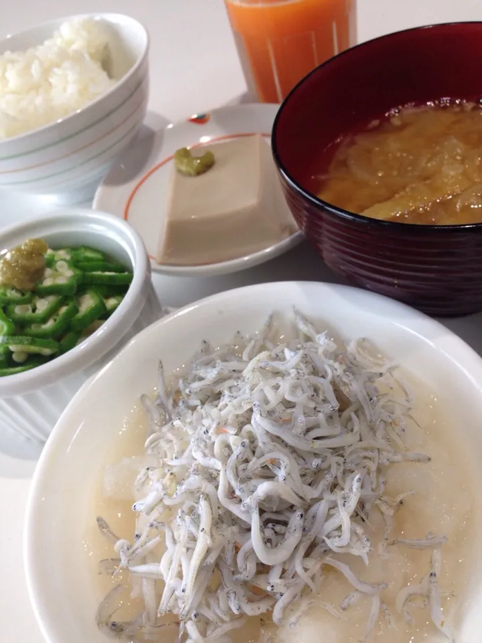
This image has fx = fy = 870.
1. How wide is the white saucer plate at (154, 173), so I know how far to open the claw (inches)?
4.5
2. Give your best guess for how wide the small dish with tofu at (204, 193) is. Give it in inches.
4.2
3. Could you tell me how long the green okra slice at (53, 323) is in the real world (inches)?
1.1
